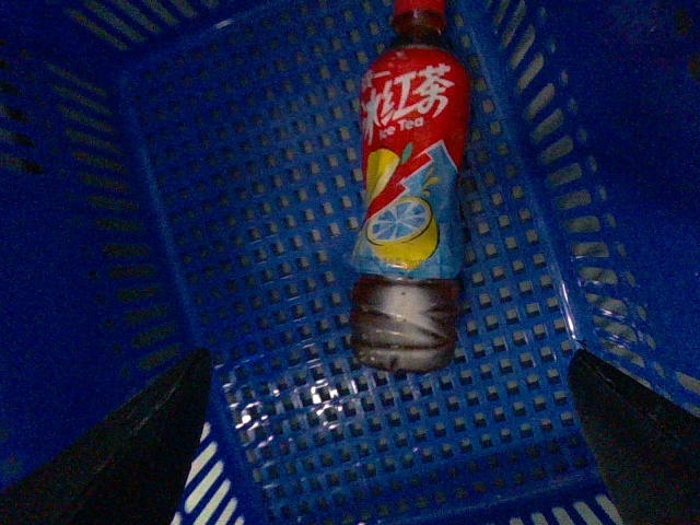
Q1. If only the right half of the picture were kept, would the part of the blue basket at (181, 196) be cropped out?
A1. Yes

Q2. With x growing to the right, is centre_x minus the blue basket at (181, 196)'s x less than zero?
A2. No

